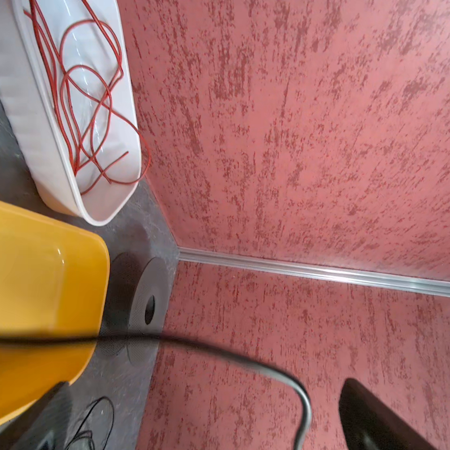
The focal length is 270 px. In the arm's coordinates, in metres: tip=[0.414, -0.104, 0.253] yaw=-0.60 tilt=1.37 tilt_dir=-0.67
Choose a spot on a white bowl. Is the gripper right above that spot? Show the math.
White bowl: at (3, 29)
Going straight down, the gripper lands: left of the picture
Error right in the picture ≈ 0.174 m
Error up in the picture ≈ 0.116 m
Picture right, in the arm's axes = (cos(yaw), sin(yaw)) = (cos(-0.60), sin(-0.60)) = (0.825, -0.565)
Picture up, in the arm's axes = (-sin(yaw), cos(yaw)) = (0.565, 0.825)
Move = error right × picture right + error up × picture up = 0.174 × (0.825, -0.565) + 0.116 × (0.565, 0.825) = (0.209, -0.003) m
Goal = tip + move = (0.414, -0.104) + (0.209, -0.003) = (0.623, -0.107) m
Length of the move = √(0.209² + (-0.003)²) = 0.209 m
Lined up (within 0.02 m)? 0.209 ≥ 0.02, so no
